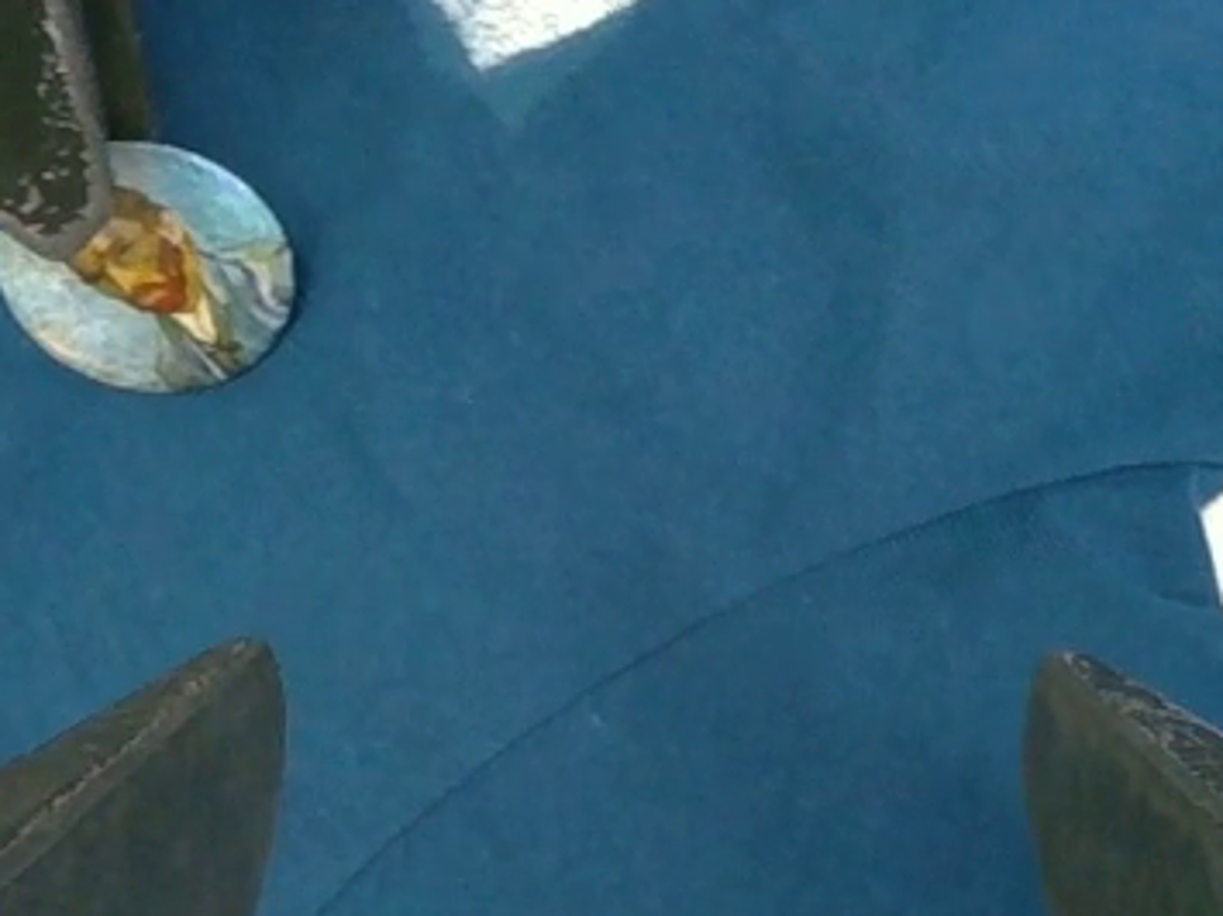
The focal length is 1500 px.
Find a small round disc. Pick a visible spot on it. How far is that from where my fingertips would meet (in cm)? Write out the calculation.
Where the fingertips would meet: pixel (647, 688), depth ≈ 14.9 cm
Small round disc: pixel (187, 249), depth ≈ 22.7 cm
Ahead = object depth - fingertip depth = 22.7 - 14.9 = 7.8 cm
Right of the fingertips ≈ -7.2 cm
Down from the fingertips ≈ -5.7 cm
Straight-line distance = √(ahead² + right² + down²) = √(7.8² + (-7.2)² + (-5.7)²) = 12.0 cm
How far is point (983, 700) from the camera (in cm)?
22.5
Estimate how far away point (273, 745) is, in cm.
15.0
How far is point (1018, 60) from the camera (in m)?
0.226
